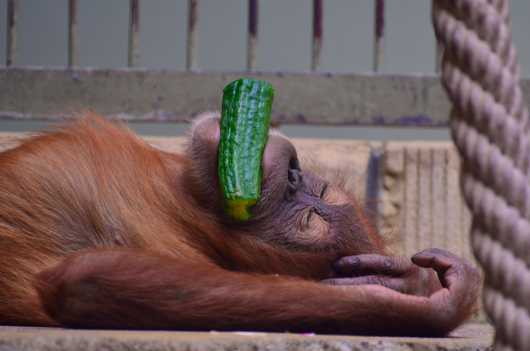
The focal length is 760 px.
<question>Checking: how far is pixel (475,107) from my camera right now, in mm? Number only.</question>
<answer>561</answer>
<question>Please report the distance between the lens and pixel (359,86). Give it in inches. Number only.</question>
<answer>43.6</answer>
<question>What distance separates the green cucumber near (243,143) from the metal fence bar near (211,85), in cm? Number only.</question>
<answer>36.9</answer>
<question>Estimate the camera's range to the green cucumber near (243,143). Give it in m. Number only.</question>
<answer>0.746</answer>
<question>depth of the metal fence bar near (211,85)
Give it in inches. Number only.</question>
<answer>43.2</answer>
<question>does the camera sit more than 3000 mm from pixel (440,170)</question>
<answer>No</answer>
